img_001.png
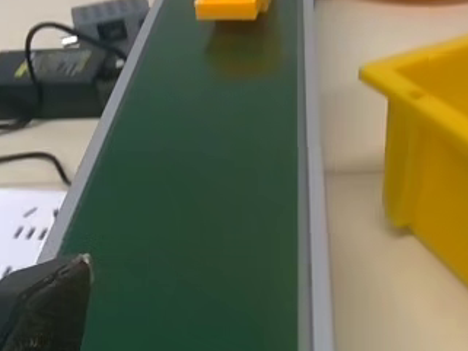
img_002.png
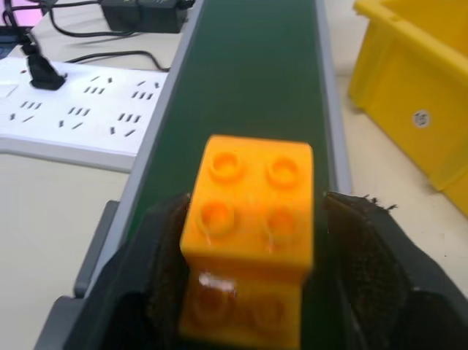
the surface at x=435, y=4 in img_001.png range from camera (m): 0.484
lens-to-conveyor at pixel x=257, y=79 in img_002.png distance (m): 0.163
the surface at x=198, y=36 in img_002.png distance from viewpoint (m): 0.195
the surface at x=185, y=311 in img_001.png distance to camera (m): 0.170
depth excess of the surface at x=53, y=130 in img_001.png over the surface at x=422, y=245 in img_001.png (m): 0.129
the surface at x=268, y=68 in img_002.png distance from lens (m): 0.169
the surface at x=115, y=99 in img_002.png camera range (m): 0.234
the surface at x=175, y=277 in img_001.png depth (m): 0.181
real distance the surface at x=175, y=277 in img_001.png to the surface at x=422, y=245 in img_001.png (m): 0.144
